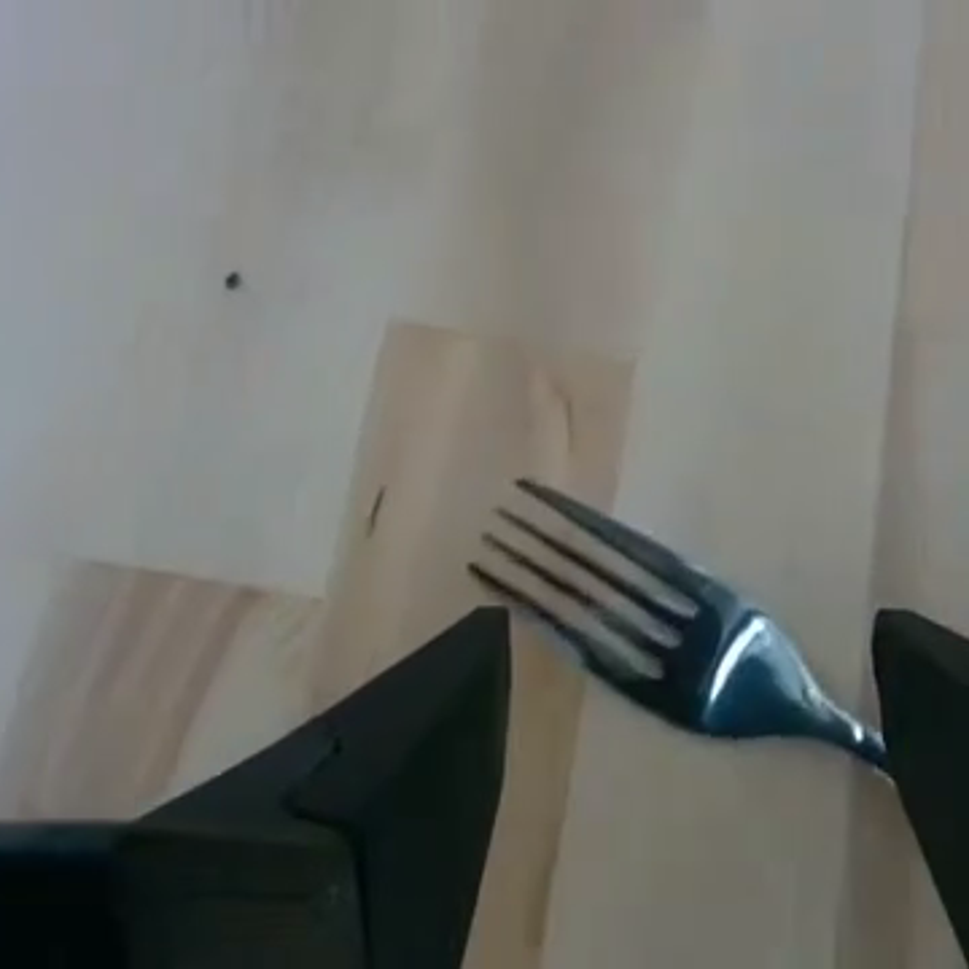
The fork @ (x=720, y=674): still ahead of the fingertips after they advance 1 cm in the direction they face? Yes.
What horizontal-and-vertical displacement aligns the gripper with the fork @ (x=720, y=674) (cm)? 0.6 cm to the right; 1.9 cm down.
